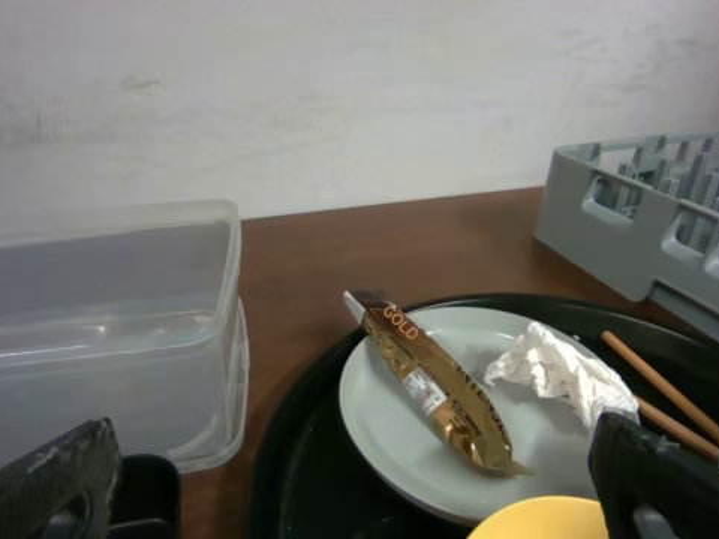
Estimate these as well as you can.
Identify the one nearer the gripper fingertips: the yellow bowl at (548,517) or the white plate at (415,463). The yellow bowl sits closer.
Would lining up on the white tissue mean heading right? Yes.
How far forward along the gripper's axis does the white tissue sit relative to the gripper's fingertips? About 0.193m.
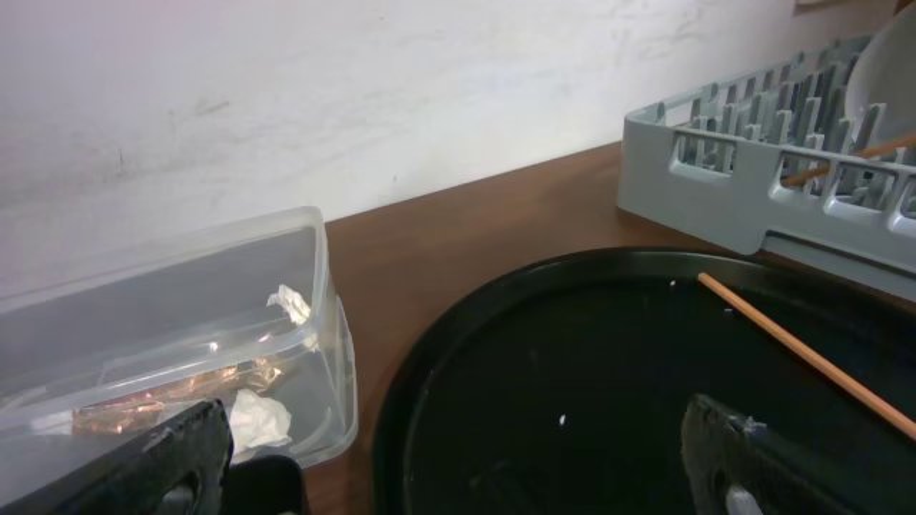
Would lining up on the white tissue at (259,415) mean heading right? No.
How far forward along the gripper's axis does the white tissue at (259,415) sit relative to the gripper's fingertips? About 0.145m.
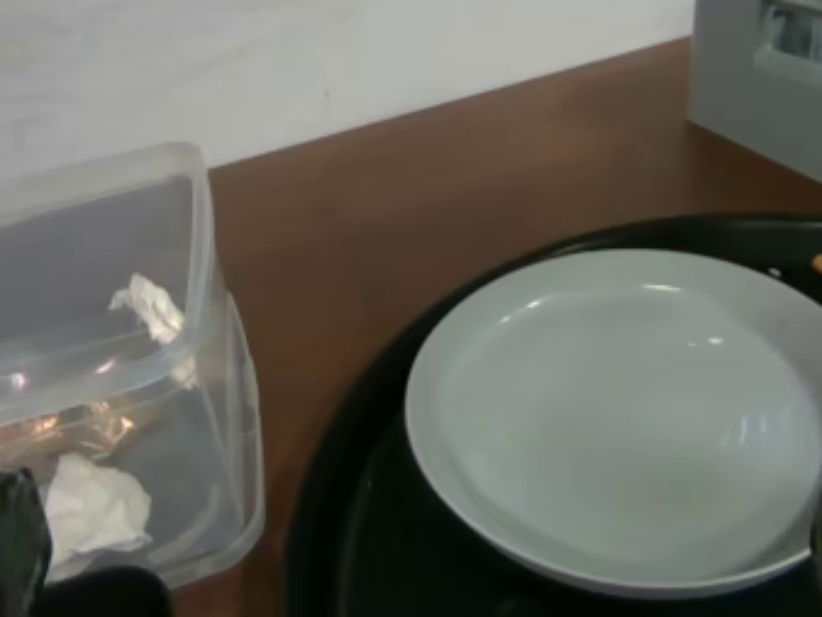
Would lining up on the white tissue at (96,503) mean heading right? No.
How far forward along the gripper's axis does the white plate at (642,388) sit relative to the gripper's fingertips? About 0.209m.
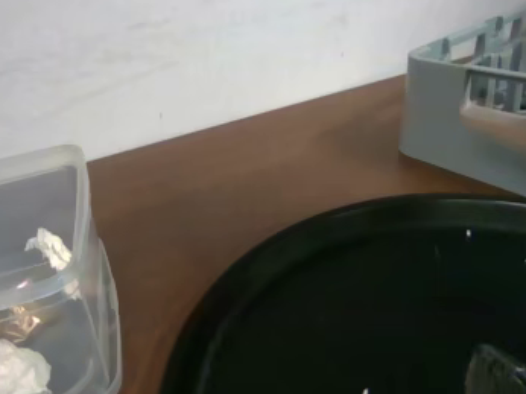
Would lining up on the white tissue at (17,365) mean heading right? No.
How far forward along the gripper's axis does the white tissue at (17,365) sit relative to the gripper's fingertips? About 0.145m.
